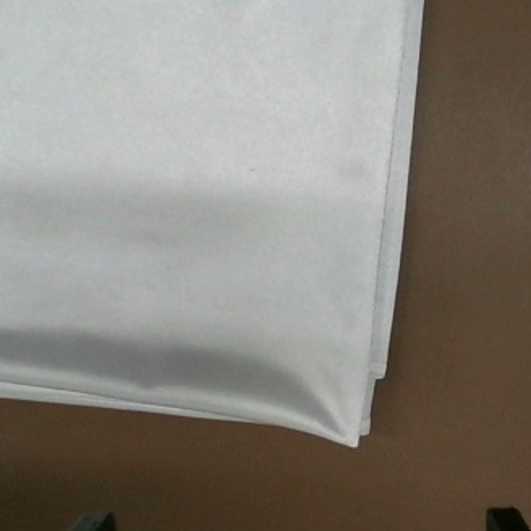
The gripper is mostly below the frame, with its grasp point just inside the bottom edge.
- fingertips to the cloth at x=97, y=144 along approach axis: 0.227 metres
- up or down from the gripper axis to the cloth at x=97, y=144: up
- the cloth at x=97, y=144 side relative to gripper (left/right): left
